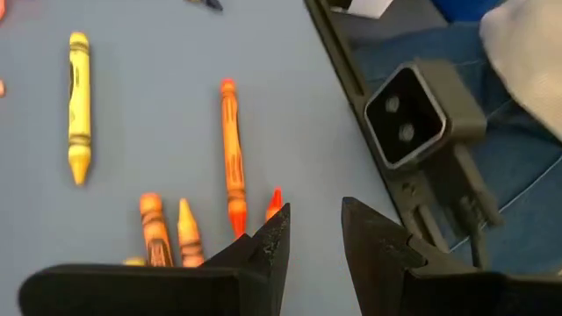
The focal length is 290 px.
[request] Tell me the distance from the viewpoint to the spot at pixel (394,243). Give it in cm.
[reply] 6.9 cm.
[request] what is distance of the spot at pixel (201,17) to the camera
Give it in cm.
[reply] 19.4 cm.
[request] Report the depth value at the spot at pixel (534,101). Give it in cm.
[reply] 37.6 cm.
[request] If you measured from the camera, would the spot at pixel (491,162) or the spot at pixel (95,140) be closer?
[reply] The spot at pixel (95,140).
